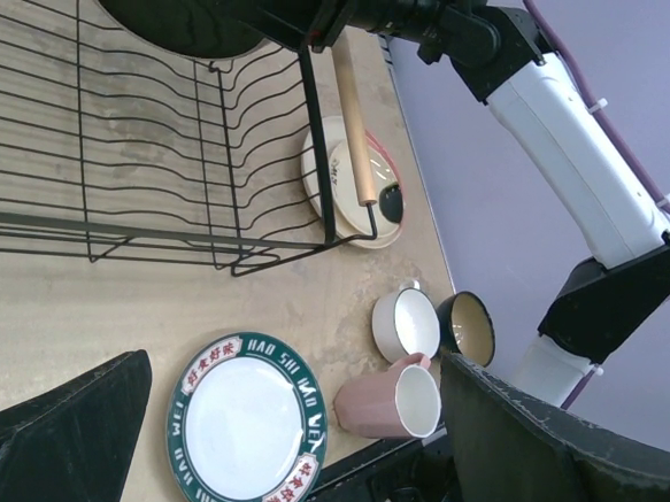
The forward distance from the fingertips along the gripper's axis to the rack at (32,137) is 13.0 inches.
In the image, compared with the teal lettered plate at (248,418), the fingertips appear higher.
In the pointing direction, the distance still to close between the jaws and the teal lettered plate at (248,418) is 6.5 inches.
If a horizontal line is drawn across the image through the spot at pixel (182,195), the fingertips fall below it.
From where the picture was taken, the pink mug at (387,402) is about 21.7 inches away.
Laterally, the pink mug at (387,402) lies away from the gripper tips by 3.3 inches to the right.
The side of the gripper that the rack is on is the left.
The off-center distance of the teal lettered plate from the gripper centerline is 2.7 inches to the left.
